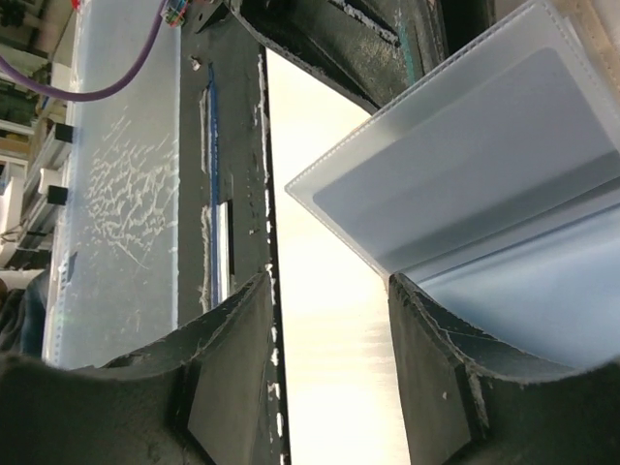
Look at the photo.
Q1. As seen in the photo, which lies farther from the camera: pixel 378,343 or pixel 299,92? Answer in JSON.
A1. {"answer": "pixel 299,92"}

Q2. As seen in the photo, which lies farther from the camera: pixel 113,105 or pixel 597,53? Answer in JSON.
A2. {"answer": "pixel 113,105"}

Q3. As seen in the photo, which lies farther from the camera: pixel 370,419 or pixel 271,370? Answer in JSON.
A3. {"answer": "pixel 271,370"}

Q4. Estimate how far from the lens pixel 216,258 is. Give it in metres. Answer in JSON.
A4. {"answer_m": 0.286}

